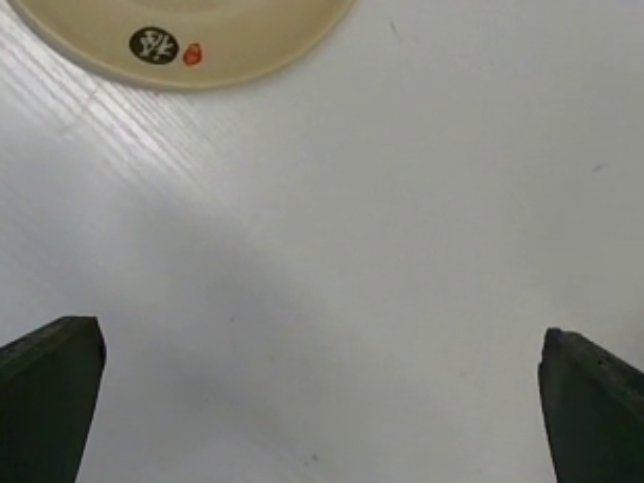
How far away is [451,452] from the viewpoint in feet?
1.204

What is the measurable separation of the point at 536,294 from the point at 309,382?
0.368 feet

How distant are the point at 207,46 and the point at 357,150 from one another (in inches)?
2.92

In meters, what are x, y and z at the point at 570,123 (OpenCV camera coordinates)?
(0.112, -0.053, 0.366)

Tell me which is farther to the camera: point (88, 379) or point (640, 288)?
point (640, 288)

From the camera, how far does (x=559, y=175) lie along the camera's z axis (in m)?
0.367

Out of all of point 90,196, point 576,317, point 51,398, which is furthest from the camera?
point 576,317

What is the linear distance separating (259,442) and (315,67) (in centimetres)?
15.6

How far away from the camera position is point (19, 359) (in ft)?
0.394

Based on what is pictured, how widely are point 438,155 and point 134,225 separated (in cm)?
13.0

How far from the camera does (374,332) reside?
1.148ft

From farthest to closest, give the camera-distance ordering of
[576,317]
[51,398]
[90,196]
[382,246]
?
[576,317]
[382,246]
[90,196]
[51,398]

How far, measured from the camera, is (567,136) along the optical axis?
0.366 meters

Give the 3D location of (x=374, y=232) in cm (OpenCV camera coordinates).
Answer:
(2.2, -0.4, 34.5)

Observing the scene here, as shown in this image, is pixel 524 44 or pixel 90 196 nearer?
pixel 90 196

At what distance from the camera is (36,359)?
0.402 ft

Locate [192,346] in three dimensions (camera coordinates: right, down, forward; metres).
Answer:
(-0.051, 0.042, 0.328)

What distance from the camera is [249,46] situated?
311mm

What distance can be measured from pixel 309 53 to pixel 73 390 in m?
0.218

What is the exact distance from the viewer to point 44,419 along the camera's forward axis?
0.125 m

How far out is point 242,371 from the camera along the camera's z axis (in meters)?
0.335

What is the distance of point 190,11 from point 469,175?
0.135m
